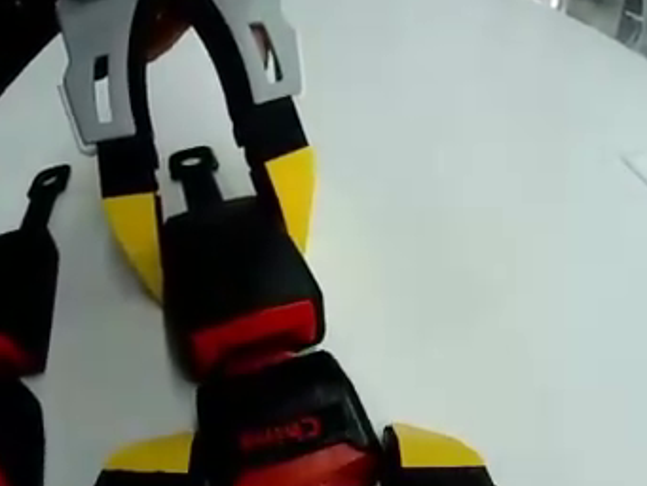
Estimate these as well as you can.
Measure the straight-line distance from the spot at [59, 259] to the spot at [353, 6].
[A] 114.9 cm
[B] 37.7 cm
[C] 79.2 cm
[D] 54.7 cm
D

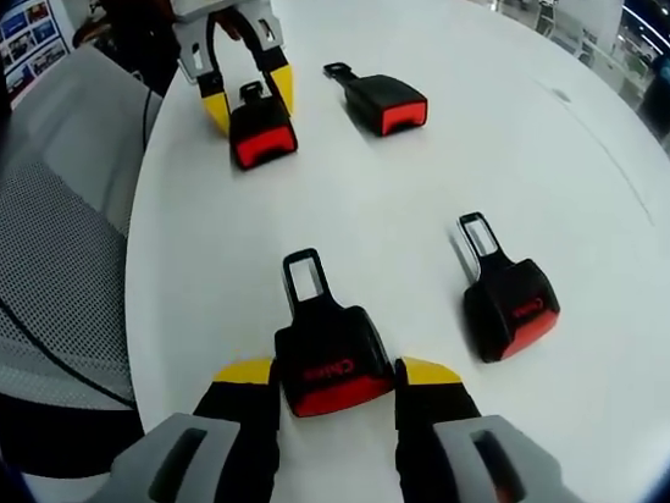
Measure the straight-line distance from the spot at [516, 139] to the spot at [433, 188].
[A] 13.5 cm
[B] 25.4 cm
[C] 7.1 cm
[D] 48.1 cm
A

